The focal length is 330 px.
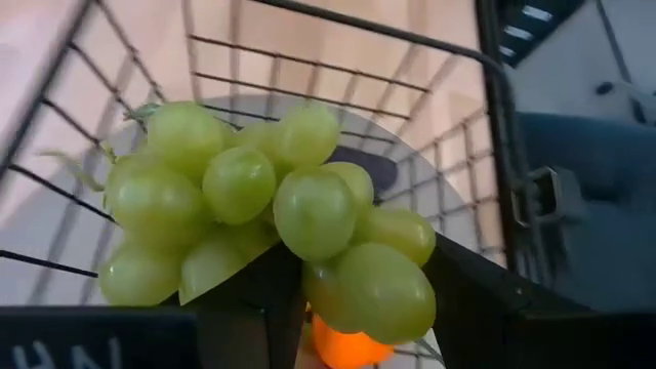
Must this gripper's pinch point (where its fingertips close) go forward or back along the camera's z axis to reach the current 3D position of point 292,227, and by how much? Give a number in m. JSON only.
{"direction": "back", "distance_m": 0.030}

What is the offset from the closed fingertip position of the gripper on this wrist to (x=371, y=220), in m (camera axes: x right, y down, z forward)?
(0.001, -0.010, -0.020)

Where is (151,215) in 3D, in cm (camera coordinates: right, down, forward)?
(-5.1, 0.8, 9.3)

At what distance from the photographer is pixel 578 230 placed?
0.305 m

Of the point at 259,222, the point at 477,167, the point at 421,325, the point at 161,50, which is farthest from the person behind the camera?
the point at 477,167

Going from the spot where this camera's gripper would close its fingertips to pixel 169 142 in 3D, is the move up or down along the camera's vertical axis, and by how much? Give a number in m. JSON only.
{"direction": "up", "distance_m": 0.033}

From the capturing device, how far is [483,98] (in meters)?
0.429

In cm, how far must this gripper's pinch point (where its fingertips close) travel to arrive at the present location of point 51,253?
24.6

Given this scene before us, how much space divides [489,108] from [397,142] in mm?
154

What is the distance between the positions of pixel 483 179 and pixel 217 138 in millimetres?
341

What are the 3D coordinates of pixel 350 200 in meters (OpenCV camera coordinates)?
(0.005, 0.003, 0.081)

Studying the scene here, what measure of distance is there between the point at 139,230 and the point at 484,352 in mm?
93

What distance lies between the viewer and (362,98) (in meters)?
0.373

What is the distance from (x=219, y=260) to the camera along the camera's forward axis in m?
0.095

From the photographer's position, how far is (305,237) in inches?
3.09

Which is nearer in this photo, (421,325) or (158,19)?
(421,325)

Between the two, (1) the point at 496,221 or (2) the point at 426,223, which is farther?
(1) the point at 496,221

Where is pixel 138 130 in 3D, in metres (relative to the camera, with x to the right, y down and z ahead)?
(-0.169, -0.050, 0.291)

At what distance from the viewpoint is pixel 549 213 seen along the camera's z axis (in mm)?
305

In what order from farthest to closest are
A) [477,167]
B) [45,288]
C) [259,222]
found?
[477,167] → [45,288] → [259,222]

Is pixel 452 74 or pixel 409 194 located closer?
pixel 409 194

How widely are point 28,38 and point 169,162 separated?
0.322 metres

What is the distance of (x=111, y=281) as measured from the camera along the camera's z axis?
0.098 metres

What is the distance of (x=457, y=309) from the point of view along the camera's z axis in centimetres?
7.4

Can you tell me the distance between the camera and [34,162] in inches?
10.11

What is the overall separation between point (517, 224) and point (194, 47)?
14.92 inches

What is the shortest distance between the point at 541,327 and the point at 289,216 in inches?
2.10
